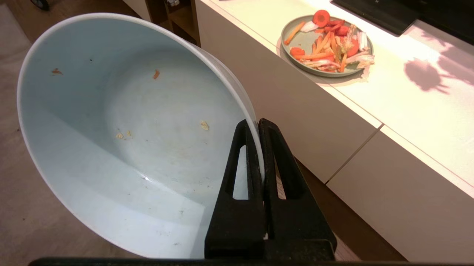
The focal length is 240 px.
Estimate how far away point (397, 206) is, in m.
0.511
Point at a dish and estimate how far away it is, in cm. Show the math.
Position in the image: (338, 36)
Opposite edges: (285, 26), (367, 66)
Size in pixels = sqrt((367 - 285)^2 + (66 - 26)^2) = 91 px
True size ≈ 20.2 cm
Distance from the camera = focal length * true size / size in pixels = 240 * 20.2 / 91 = 53.3 cm
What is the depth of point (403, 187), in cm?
46.5
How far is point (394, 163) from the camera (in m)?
0.447
